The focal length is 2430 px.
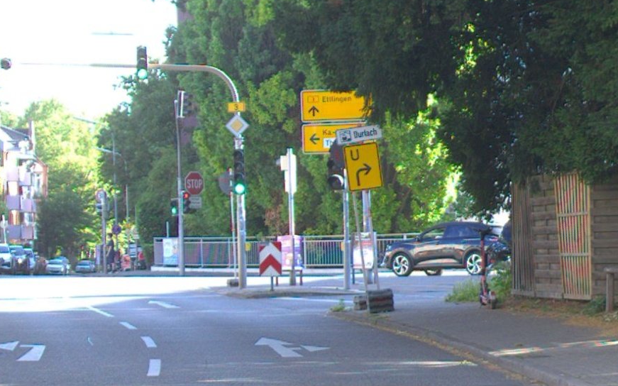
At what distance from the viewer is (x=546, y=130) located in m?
33.5

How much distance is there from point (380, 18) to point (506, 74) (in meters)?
2.53

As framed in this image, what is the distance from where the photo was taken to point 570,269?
3508 centimetres

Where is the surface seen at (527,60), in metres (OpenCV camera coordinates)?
(3.39, -2.04, 37.72)

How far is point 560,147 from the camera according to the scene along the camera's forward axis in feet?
109

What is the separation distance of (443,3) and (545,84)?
6.53ft

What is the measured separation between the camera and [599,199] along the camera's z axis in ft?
108

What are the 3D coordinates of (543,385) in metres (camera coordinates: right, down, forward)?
(2.05, 1.67, 21.17)

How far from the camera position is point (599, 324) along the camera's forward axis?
28247 mm

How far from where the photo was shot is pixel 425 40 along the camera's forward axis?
102ft

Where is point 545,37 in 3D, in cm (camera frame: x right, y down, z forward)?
(329, -215, 3366)

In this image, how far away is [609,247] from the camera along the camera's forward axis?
3260 centimetres

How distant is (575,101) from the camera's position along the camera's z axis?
37823mm

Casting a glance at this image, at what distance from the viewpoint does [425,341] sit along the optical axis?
2886cm
